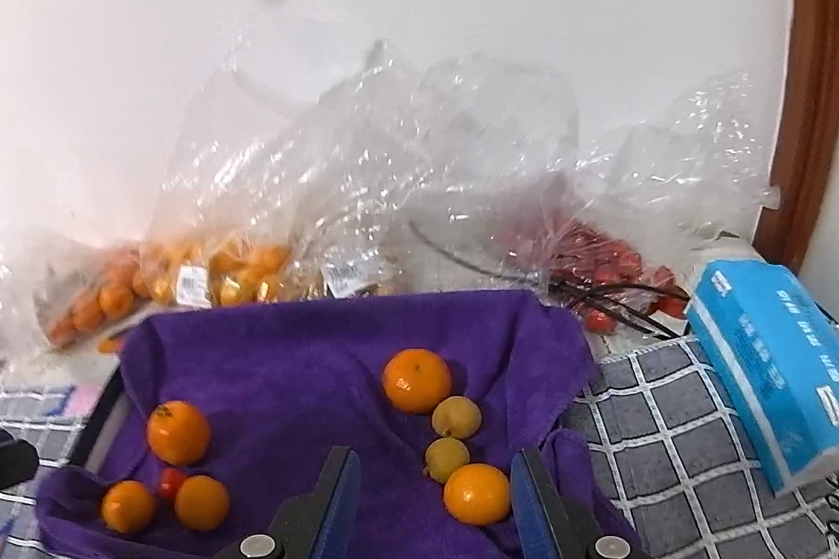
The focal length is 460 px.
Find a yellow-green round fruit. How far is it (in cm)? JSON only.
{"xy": [457, 416], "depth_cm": 26.0}
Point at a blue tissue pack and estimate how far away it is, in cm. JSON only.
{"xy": [808, 409], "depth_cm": 18.9}
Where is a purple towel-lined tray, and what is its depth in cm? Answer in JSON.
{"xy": [283, 379], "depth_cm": 32.2}
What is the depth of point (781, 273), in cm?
26.0
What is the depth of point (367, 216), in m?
0.328
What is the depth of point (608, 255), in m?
0.353
